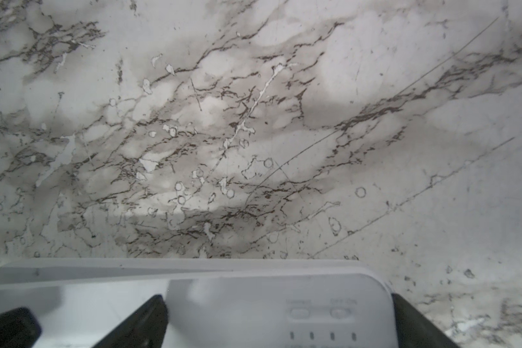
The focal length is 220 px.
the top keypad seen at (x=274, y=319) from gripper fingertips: 0.4 in
